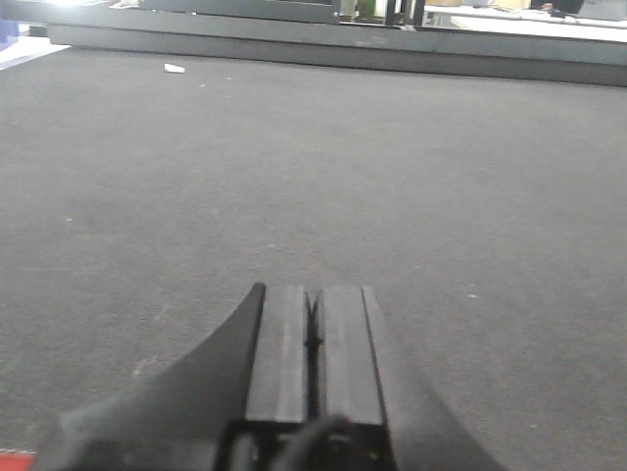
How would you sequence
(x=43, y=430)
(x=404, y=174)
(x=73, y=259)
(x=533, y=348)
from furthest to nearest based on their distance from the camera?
(x=404, y=174), (x=73, y=259), (x=533, y=348), (x=43, y=430)

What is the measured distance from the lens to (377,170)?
524 millimetres

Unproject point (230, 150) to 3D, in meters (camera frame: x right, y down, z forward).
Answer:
(-0.081, -0.072, 0.549)

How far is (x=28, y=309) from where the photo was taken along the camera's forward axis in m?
0.293

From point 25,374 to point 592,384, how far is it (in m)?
0.298

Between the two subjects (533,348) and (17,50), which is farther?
(17,50)

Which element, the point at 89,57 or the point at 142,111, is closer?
the point at 142,111

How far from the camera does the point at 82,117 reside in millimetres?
625

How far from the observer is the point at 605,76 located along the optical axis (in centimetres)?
99.2

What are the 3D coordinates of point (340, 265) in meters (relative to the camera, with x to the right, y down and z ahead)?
(0.028, 0.037, 0.353)

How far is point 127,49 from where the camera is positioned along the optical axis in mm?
1034

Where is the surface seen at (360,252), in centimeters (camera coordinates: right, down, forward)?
(4.4, 2.9, 37.1)

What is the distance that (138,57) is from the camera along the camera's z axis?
1000mm

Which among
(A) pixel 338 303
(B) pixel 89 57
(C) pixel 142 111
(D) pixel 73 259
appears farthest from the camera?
(B) pixel 89 57

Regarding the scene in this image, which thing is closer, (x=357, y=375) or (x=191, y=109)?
(x=357, y=375)

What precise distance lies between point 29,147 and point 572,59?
0.985 m

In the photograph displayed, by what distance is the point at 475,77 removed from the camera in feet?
3.294

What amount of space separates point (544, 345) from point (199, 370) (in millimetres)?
270

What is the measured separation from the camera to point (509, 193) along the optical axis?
19.18 inches

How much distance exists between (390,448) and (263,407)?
2.1 centimetres

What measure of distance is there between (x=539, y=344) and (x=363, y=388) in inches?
9.86

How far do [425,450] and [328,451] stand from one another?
15 mm

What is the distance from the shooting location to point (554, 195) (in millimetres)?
490
